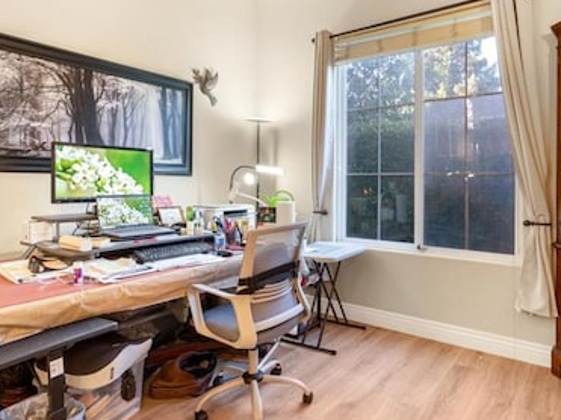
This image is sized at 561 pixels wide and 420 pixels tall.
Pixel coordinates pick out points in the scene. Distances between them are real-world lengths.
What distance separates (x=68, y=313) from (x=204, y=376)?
106 centimetres

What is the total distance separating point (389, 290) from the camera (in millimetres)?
3098

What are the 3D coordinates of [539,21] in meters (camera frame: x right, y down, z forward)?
(1.68, -1.22, 2.22)

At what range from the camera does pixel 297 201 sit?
144 inches

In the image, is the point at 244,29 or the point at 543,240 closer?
the point at 543,240

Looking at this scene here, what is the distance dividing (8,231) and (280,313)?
163 cm

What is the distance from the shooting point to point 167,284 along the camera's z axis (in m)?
2.00

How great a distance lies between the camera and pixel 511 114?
2.27 meters

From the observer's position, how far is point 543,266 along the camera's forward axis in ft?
7.47

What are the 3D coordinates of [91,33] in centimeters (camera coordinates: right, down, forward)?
(-124, -119, 266)

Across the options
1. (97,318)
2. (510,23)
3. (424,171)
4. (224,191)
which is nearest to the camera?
(97,318)

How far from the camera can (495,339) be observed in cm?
259

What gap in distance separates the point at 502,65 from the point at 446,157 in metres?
0.76

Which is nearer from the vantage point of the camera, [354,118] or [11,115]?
[11,115]

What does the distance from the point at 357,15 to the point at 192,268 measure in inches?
95.3

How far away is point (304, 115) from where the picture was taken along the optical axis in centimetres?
353

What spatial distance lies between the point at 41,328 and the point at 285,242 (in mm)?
1048

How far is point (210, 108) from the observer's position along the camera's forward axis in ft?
11.3

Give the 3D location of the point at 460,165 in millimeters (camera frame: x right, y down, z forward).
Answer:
(1343, -333, 2713)

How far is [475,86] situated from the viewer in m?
2.58

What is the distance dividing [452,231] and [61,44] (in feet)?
9.63

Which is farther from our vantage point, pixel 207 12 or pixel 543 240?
pixel 207 12

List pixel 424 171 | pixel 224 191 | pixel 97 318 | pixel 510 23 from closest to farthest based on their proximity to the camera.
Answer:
pixel 97 318
pixel 510 23
pixel 424 171
pixel 224 191
